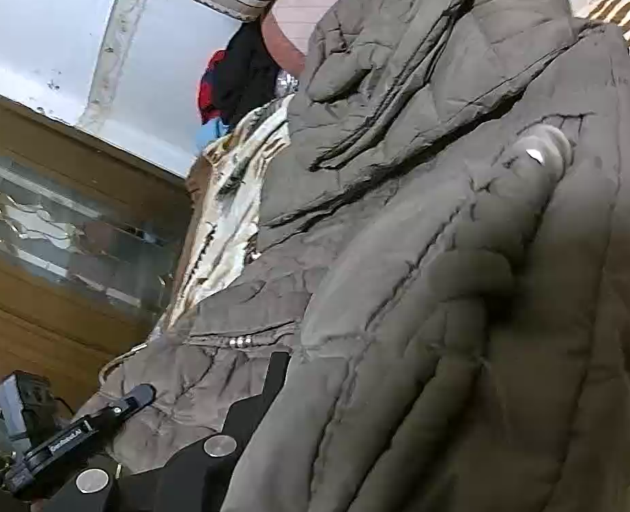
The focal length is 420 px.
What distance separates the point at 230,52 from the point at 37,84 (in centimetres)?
95.8

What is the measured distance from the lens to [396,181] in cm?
38.4

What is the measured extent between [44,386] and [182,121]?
125.9 centimetres

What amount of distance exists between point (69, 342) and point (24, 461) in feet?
3.667

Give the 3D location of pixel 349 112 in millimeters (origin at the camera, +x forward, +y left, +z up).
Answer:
(398, -34, 142)

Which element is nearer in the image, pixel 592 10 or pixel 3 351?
pixel 592 10

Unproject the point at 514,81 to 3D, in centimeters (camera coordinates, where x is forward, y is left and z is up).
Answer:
(25.5, -14.1, 12.4)

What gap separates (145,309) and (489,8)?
1439 millimetres

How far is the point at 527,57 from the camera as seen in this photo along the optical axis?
9.76 inches

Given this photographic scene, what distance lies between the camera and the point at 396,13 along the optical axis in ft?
1.207

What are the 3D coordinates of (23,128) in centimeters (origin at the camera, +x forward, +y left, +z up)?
(127.4, 112.2, 49.1)

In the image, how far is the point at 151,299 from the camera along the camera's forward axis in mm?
1457

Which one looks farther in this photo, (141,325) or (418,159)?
(141,325)

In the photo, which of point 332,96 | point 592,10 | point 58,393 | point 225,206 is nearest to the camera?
point 592,10

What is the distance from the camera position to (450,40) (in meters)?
0.322

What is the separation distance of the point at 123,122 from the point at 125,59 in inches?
13.53

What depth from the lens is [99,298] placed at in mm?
1340

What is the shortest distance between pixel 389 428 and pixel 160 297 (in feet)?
5.055

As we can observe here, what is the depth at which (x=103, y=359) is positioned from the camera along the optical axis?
128.6cm

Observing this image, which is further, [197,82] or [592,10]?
[197,82]

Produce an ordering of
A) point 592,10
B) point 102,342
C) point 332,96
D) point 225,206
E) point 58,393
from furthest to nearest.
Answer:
point 102,342
point 58,393
point 225,206
point 332,96
point 592,10

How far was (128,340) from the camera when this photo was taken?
53.71 inches

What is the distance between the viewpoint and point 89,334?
1.284 m
